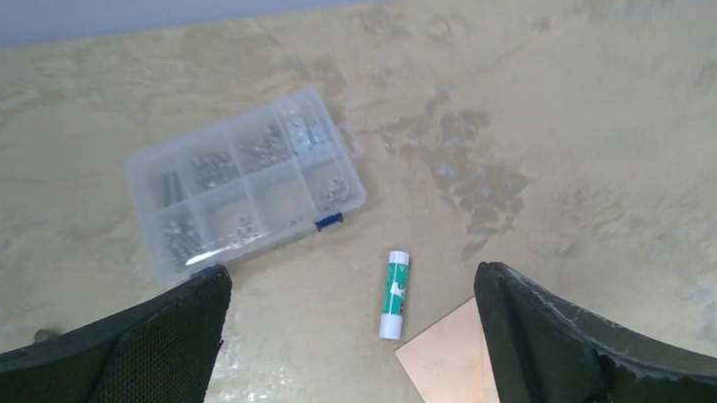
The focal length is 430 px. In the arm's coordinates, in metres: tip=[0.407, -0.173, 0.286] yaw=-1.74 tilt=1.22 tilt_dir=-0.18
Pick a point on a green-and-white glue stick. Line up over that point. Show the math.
Green-and-white glue stick: at (399, 257)
Where the gripper would land: (366, 331)
Gap right in the image ≈ 0.030 m
Gap up in the image ≈ 0.066 m
Image right, in the arm's axes = (cos(yaw), sin(yaw)) = (cos(-1.74), sin(-1.74)) = (-0.168, -0.986)
Image up, in the arm's axes = (-sin(yaw), cos(yaw)) = (0.986, -0.168)
Move = gap right · image right + gap up · image up = 0.030 · (-0.168, -0.986) + 0.066 · (0.986, -0.168) = (0.060, -0.041) m
Target = tip + move = (0.407, -0.173) + (0.060, -0.041) = (0.467, -0.214) m
Distance to move = √(0.060² + (-0.041)²) = 0.073 m
Lined up already (within 0.02 m)? 0.073 ≥ 0.02, so no
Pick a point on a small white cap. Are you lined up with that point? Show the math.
Small white cap: at (390, 320)
Where the gripper would land: (366, 331)
Gap right in the image ≈ 0.021 m
Gap up in the image ≈ 0.009 m
Image right, in the arm's axes = (cos(yaw), sin(yaw)) = (cos(-1.74), sin(-1.74)) = (-0.168, -0.986)
Image up, in the arm's axes = (-sin(yaw), cos(yaw)) = (0.986, -0.168)
Move = gap right · image right + gap up · image up = 0.021 · (-0.168, -0.986) + 0.009 · (0.986, -0.168) = (0.005, -0.022) m
Target = tip + move = (0.407, -0.173) + (0.005, -0.022) = (0.412, -0.195) m
Distance to move = √(0.005² + (-0.022)²) = 0.023 m
Lined up (within 0.02 m)? 0.023 ≥ 0.02, so no
